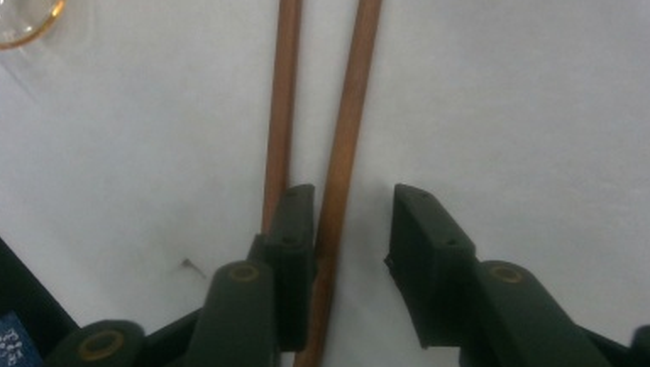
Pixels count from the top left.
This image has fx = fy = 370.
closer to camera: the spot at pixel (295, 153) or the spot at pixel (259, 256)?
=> spot at pixel (259, 256)
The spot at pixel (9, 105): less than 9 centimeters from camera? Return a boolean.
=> false
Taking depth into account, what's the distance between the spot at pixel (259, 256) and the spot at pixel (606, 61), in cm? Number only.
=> 11.4
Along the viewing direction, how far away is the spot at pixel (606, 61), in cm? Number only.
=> 10.9
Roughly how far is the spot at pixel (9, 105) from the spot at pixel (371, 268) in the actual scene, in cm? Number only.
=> 13.1
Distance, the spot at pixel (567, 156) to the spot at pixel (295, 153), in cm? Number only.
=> 8.3
